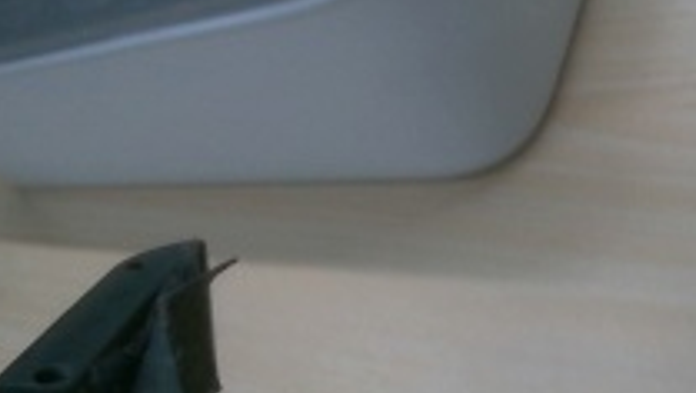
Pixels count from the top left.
Input: For this image, is the spot at pixel column 21, row 124 less than 14 cm away from the camera? True or false?
Output: False.
Input: For this image, is the spot at pixel column 314, row 338 less than 50 cm away from the camera? True or false?
Output: True.
Input: For this image, is the spot at pixel column 151, row 301 less than 5 cm away from the camera? True or false?
Output: False.
Input: For this image, is the spot at pixel column 394, row 98 less than 50 cm away from the camera? True or false?
Output: True.
